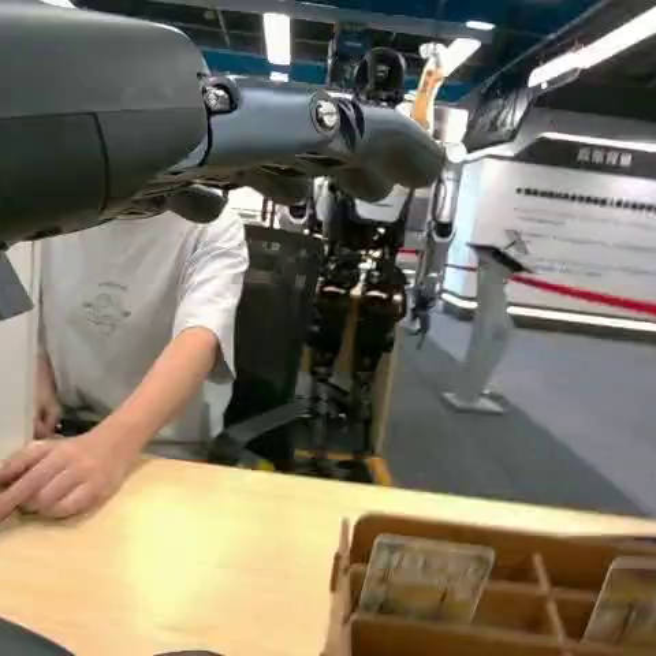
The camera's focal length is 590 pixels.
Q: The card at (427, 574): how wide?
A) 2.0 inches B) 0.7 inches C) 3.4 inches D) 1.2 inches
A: A) 2.0 inches
